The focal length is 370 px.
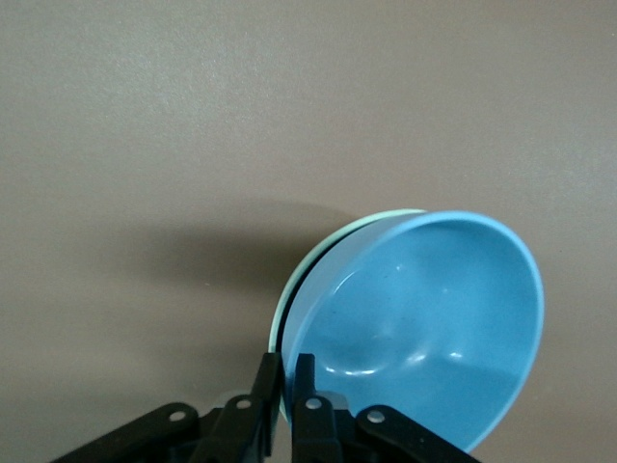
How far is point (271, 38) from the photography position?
0.200 m

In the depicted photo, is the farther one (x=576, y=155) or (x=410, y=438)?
(x=576, y=155)

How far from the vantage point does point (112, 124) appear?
0.194 m

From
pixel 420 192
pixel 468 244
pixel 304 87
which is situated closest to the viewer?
pixel 468 244

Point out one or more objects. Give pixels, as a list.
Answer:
- green bowl (289, 301)

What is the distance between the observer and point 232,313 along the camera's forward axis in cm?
22.5

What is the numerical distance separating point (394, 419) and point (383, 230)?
73 mm

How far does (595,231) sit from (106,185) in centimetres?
31.4

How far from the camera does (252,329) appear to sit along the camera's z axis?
229 millimetres

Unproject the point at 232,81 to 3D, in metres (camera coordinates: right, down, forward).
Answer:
(-0.042, -0.083, 0.201)

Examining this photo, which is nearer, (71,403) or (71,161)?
(71,161)

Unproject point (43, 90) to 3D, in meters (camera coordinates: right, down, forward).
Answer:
(-0.135, -0.073, 0.186)

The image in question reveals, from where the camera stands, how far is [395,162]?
0.737ft

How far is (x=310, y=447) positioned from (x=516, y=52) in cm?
24.5

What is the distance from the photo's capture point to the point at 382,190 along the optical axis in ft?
0.743

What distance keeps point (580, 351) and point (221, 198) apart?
0.922 feet

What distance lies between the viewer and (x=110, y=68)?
0.622 feet

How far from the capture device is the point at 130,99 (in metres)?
0.194
